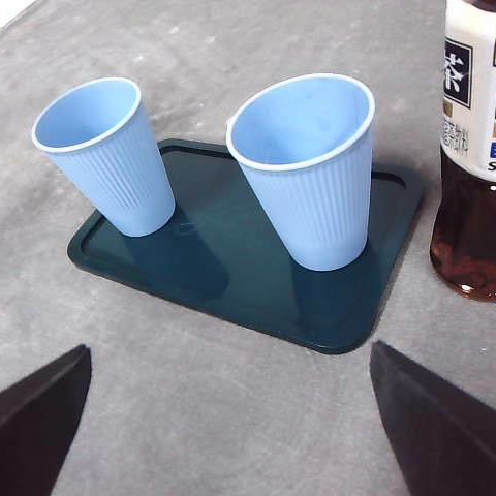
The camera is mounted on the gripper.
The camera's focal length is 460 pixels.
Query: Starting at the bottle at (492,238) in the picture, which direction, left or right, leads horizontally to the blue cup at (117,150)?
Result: left
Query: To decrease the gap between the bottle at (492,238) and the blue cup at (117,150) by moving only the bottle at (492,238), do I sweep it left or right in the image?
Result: left
